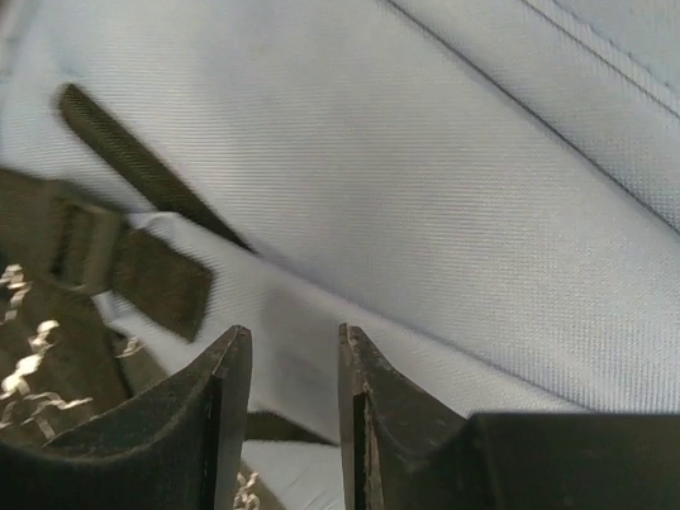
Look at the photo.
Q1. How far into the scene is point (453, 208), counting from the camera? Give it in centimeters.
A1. approx. 16.4 centimeters

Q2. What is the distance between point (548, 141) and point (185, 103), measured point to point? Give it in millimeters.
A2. approx. 112 millimeters

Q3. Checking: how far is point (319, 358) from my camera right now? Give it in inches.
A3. approx. 7.0 inches

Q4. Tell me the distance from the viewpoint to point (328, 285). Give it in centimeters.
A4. approx. 17.7 centimeters

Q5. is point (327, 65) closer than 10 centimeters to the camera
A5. no

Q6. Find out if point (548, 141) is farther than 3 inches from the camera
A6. yes

